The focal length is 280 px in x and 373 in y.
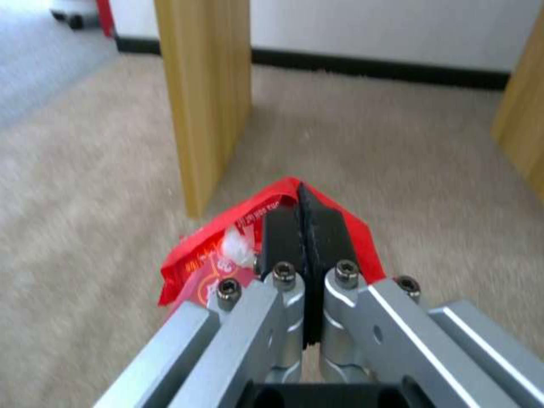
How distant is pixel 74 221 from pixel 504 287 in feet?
2.42

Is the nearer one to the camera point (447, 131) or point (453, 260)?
point (453, 260)

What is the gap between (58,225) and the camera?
503 millimetres

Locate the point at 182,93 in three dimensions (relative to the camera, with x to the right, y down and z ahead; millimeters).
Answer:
(-133, -122, 411)

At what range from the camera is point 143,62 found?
1087 mm

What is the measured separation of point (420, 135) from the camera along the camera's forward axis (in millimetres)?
731

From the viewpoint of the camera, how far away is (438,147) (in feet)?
2.26

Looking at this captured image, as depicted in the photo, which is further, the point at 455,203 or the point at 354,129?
the point at 354,129

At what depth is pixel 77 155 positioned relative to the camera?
65.0 centimetres

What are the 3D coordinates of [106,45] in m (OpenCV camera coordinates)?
(-0.746, -0.533, 1.245)

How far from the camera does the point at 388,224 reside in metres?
0.52

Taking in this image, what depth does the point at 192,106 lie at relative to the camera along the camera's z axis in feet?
1.45

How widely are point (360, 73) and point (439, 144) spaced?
14.83 inches

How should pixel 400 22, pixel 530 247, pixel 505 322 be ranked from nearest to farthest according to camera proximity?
pixel 505 322, pixel 530 247, pixel 400 22

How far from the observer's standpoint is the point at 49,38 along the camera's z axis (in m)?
1.31

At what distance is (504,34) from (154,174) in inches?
41.47

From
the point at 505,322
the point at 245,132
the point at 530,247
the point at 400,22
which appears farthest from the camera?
the point at 400,22

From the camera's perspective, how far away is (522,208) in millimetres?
546

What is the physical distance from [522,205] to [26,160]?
3.491 ft

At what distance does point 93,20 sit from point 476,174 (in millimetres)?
1718

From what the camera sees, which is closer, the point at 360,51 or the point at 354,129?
the point at 354,129

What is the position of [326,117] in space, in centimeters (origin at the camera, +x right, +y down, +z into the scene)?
(15.5, -18.0, 78.2)

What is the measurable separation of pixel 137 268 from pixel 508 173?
0.79m
